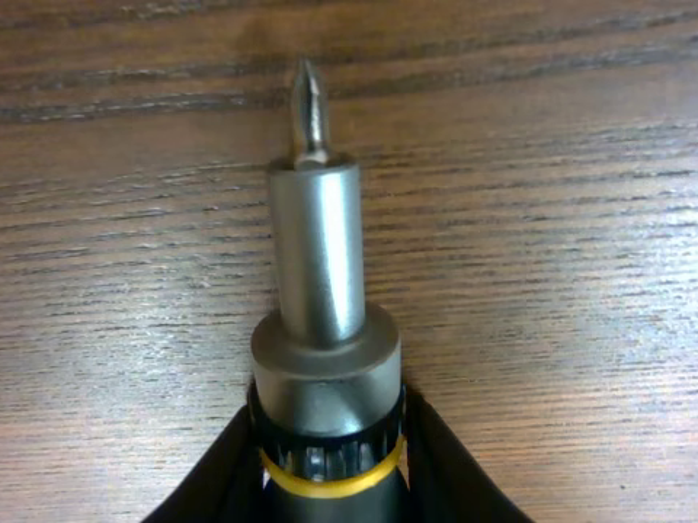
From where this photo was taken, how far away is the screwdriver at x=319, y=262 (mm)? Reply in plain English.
In camera coordinates, the screwdriver at x=319, y=262 has a depth of 66 mm.
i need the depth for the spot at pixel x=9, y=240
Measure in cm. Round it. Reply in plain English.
The spot at pixel x=9, y=240 appears at a camera distance of 8 cm.
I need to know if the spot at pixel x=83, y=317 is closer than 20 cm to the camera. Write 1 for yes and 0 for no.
1
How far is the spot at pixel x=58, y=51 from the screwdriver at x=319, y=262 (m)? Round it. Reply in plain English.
The estimated distance from the screwdriver at x=319, y=262 to the spot at pixel x=58, y=51 is 0.04 m.
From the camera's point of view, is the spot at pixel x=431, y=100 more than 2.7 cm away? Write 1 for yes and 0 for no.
1
